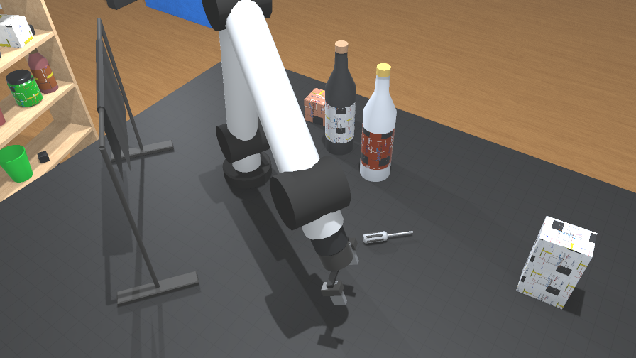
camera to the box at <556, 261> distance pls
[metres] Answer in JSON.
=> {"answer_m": 0.90}
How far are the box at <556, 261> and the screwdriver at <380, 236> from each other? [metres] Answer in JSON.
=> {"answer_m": 0.35}
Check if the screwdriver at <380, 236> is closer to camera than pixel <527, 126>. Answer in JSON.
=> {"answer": true}
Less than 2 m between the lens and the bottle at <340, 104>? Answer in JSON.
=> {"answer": true}
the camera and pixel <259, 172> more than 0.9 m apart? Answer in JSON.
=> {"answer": true}
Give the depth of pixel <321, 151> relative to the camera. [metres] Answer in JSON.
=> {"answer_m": 1.33}
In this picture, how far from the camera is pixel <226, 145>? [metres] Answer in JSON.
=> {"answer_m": 1.15}
